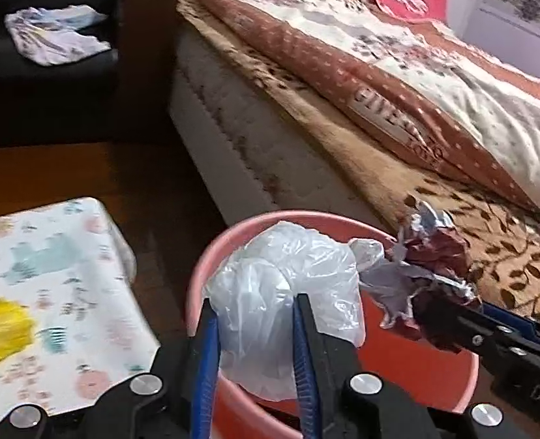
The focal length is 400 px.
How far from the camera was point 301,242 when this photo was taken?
0.132 m

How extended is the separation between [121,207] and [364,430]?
3.619ft

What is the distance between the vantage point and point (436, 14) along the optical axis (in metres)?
2.077

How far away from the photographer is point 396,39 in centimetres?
76.5

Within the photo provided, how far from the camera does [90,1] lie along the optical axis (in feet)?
4.209

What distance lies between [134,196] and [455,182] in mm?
897

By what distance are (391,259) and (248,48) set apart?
81.9cm

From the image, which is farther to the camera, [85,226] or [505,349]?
[85,226]

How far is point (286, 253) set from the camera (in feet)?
0.418

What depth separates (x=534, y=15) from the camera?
205.8cm

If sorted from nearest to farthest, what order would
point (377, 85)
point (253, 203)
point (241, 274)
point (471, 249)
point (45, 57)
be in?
point (241, 274)
point (471, 249)
point (377, 85)
point (253, 203)
point (45, 57)

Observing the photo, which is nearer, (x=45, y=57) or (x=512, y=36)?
(x=45, y=57)

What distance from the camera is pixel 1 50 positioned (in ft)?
3.091

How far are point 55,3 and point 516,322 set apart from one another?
1.659 metres

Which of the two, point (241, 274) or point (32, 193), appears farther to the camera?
point (32, 193)

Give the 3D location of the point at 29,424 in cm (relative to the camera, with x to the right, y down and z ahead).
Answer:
(-4.6, 4.0, 6.0)

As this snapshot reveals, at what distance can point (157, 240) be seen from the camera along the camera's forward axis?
102.7cm

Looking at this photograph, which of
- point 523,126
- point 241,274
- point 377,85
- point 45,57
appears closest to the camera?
point 241,274

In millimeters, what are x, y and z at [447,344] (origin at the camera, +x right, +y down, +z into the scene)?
(82, 58, 167)

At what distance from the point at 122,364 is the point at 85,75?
109.3 centimetres

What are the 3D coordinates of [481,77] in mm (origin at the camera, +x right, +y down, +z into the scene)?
(381, -250, 615)

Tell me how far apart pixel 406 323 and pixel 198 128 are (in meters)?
0.986

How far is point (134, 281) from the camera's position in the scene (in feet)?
2.985
